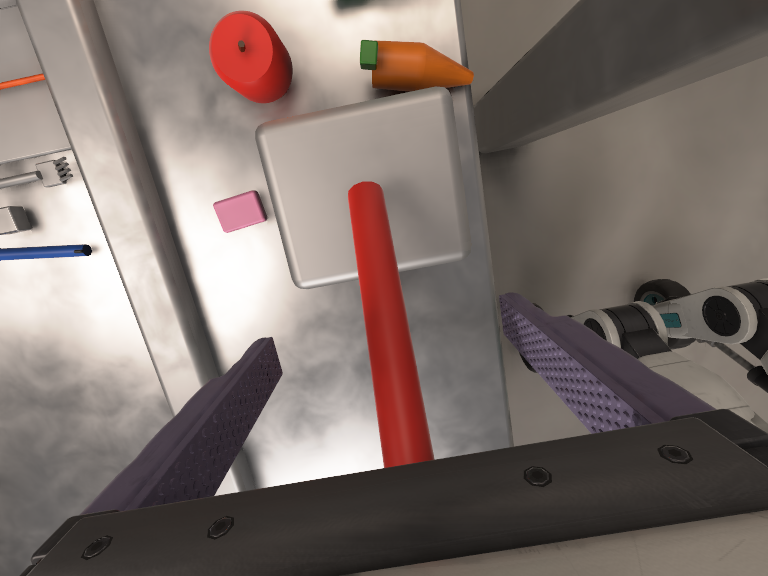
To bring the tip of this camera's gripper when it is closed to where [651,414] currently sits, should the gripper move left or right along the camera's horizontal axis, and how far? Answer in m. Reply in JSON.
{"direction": "right", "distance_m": 0.064}

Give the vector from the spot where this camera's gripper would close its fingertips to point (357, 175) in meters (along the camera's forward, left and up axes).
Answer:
(0.080, 0.023, 0.116)

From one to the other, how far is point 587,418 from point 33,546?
2.610 ft

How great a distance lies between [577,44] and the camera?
0.49 m

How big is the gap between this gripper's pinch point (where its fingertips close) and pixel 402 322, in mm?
11

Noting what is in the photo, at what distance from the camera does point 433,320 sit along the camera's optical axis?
45.4cm

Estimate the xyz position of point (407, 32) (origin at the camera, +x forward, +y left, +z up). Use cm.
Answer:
(37.7, -2.4, 26.6)

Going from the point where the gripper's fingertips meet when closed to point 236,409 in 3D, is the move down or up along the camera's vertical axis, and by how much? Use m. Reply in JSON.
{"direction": "down", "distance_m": 0.024}

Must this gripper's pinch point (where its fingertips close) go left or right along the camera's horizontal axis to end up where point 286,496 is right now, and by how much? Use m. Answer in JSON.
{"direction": "left", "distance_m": 0.022}

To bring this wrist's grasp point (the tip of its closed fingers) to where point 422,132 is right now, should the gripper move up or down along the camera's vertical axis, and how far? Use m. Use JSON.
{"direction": "up", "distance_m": 0.147}

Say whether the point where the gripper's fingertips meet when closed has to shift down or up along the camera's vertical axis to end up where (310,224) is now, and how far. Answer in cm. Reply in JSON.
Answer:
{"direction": "up", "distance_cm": 7.9}

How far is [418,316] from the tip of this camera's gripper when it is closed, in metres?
0.25

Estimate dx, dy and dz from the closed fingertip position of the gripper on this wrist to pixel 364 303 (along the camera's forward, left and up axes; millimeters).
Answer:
(10, 14, 18)

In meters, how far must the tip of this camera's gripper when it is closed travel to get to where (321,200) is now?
0.14

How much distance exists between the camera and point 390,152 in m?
0.28

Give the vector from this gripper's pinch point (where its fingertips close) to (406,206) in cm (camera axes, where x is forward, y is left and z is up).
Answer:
(8.6, -1.6, 9.3)

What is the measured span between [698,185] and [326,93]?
123.6 cm

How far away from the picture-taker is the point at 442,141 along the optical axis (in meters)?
0.28

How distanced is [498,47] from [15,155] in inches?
42.28

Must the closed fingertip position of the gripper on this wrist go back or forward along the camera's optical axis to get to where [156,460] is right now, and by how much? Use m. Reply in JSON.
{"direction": "back", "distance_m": 0.097}
